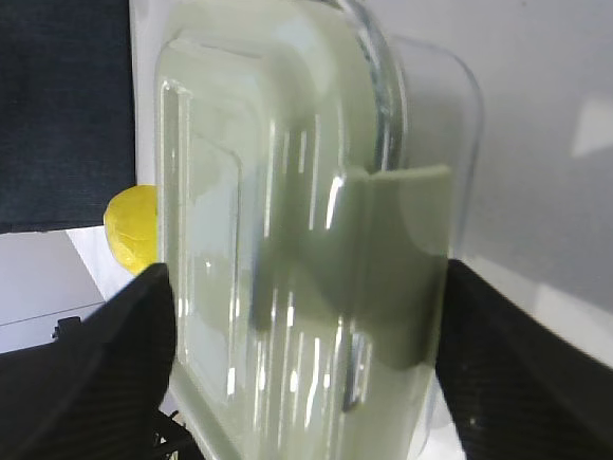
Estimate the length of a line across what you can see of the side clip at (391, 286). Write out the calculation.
Physical size ≈ 4.0 cm
Edges: (391, 171), (391, 373)
Apparent size = 373 - 171 = 202 px
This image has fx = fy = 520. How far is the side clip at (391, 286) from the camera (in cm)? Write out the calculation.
Distance = focal length · physical size / apparent size = 520 · 4.0 / 202 = 10.3 cm
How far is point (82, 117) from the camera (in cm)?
37.1
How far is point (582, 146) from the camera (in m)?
0.111
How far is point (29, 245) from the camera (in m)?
1.252
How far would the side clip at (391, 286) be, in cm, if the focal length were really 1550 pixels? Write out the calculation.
Distance = focal length · physical size / apparent size = 1550 · 4.0 / 202 = 30.7 cm
